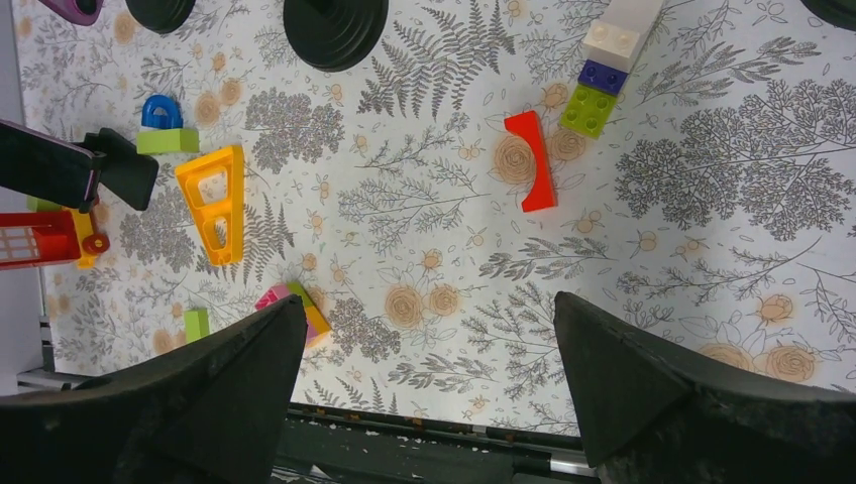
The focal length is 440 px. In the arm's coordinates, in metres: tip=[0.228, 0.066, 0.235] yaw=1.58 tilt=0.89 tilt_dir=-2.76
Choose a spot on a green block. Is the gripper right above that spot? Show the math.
Green block: pixel (586, 111)
Spot straight below the gripper: (546, 251)
Error right in the picture ≈ 0.031 m
Error up in the picture ≈ 0.109 m
Picture right, in the arm's axes = (cos(yaw), sin(yaw)) = (cos(1.58), sin(1.58)) = (-0.009, 1.000)
Picture up, in the arm's axes = (-sin(yaw), cos(yaw)) = (-1.000, -0.009)
Move = error right × picture right + error up × picture up = 0.031 × (-0.009, 1.000) + 0.109 × (-1.000, -0.009) = (-0.109, 0.030) m
Goal = tip + move = (0.228, 0.066) + (-0.109, 0.030) = (0.119, 0.096) m
Distance to move = √((-0.109)² + 0.030²) = 0.113 m
Lined up (within 0.02 m)? 0.113 ≥ 0.02, so no
